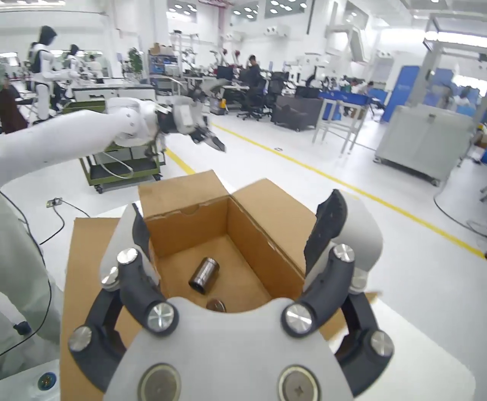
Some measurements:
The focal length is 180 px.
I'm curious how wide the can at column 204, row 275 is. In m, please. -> 0.055 m.
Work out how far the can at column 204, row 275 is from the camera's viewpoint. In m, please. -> 0.429 m.
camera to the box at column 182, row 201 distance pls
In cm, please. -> 46.3 cm.
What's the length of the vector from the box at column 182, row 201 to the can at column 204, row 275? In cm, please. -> 18.8 cm.
